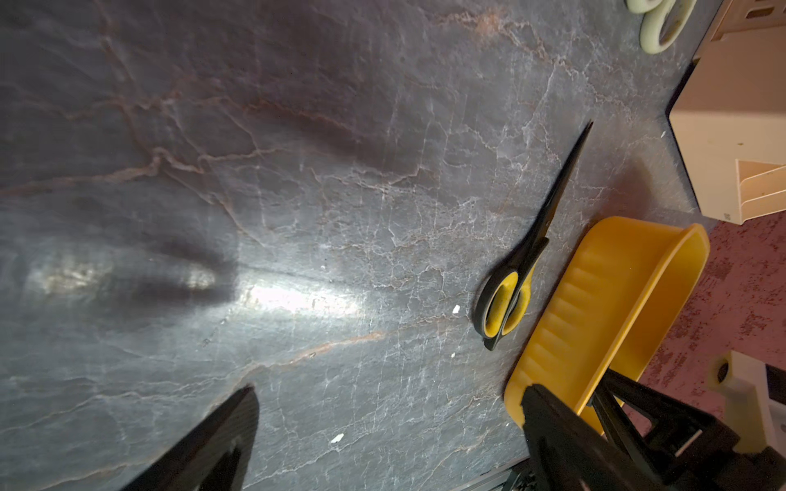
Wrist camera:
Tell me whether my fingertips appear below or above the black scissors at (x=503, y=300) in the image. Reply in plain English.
The fingertips appear below the black scissors at (x=503, y=300) in the image.
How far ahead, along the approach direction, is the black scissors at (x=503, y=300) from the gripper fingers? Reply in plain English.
Counting only the direction the gripper points, the black scissors at (x=503, y=300) is ahead of the jaw tips by 11.0 cm.
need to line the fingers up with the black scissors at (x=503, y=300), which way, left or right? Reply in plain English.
Relative to the gripper, the black scissors at (x=503, y=300) is on the right.
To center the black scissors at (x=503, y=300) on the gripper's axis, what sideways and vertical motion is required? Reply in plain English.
The sideways and vertical offset from the gripper's axis to the black scissors at (x=503, y=300) is 8.9 cm to the right and 4.6 cm down.
